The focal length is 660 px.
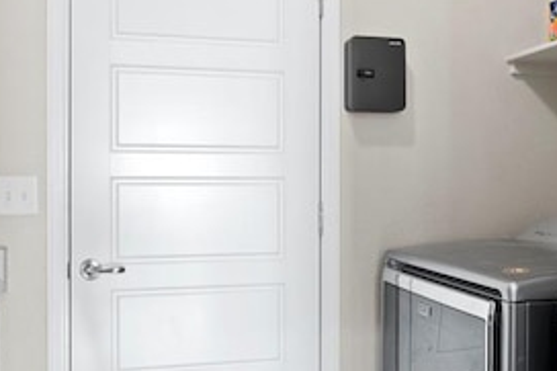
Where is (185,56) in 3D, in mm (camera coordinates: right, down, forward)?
(-302, -419, 2151)

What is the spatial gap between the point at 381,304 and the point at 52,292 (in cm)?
107

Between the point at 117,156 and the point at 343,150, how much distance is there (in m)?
0.74

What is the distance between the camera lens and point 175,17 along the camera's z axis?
215 cm

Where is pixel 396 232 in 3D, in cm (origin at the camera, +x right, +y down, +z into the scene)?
(41, 16, 230)

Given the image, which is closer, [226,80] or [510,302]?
[510,302]

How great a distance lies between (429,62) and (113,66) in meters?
1.08

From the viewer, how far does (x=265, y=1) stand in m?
2.21

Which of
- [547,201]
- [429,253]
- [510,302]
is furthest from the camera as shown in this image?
[547,201]

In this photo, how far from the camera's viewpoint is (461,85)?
2.36 meters

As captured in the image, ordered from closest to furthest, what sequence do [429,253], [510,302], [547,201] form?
[510,302]
[429,253]
[547,201]

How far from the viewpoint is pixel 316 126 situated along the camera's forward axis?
7.38 ft

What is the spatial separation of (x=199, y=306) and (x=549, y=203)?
1.33m

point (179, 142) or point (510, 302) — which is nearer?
point (510, 302)

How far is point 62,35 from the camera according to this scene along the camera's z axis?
205 centimetres

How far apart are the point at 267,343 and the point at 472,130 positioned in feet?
3.43

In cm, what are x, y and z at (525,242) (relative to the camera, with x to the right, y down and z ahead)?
(82, 19, 220)

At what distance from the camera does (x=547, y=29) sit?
242cm

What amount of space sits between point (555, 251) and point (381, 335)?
637mm

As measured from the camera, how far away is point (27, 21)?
2.03m

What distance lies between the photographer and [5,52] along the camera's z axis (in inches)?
79.3

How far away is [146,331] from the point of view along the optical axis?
214 centimetres
